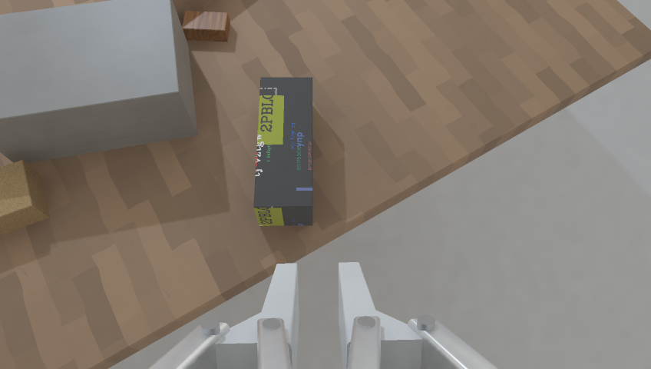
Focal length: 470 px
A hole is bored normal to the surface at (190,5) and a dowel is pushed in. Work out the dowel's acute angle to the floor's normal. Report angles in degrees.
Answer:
90 deg
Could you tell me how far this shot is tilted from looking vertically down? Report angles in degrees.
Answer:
25 deg
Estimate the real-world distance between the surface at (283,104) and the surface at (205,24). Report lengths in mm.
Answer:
179 mm
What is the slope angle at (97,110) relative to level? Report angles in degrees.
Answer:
90 deg
